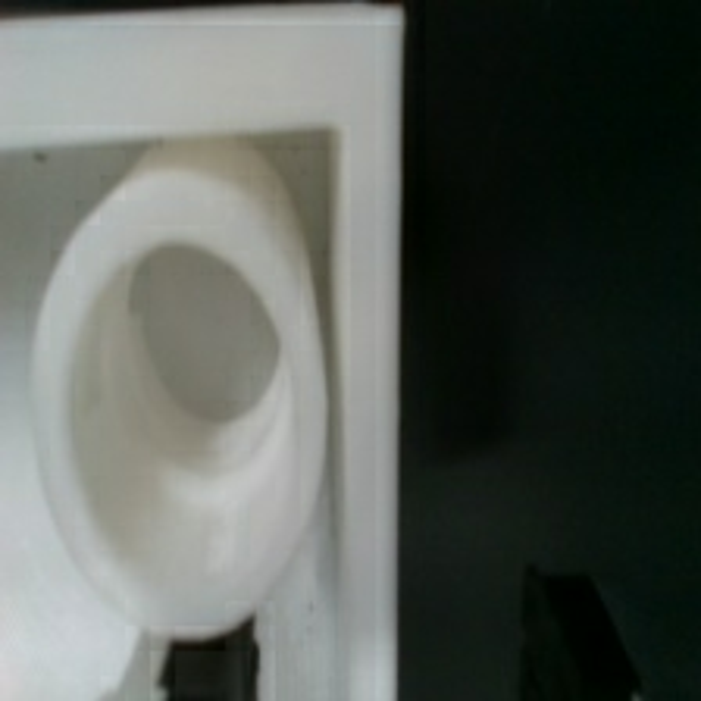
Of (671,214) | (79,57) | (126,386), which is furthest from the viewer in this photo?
(671,214)

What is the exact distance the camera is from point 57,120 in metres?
0.052

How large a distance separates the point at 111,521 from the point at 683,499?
11.3cm

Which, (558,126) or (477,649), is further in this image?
(477,649)

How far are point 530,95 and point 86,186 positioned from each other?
7.3 centimetres

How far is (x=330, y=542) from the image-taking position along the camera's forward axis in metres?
0.093

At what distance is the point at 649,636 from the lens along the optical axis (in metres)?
0.115

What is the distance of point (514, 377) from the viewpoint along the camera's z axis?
9.7cm

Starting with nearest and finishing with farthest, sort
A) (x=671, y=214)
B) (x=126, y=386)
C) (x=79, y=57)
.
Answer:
(x=79, y=57) < (x=126, y=386) < (x=671, y=214)

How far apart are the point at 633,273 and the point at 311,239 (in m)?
0.063

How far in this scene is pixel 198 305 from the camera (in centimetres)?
8.0

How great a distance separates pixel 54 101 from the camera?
0.170 feet

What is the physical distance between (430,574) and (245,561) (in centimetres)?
5.0

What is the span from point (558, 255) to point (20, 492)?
0.098 meters

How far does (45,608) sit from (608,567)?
113 mm

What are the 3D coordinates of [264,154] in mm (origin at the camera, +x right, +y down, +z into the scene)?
(-14, -16, 75)

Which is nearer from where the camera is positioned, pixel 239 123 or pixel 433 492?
pixel 239 123

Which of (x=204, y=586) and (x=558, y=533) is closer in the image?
(x=204, y=586)

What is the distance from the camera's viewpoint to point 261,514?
0.067 metres

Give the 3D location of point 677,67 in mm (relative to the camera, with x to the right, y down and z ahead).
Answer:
(58, -28, 88)

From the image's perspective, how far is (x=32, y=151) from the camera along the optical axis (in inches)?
2.88

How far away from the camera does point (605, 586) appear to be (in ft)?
0.362

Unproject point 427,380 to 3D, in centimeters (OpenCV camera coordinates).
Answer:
(1.4, 0.4, 9.4)
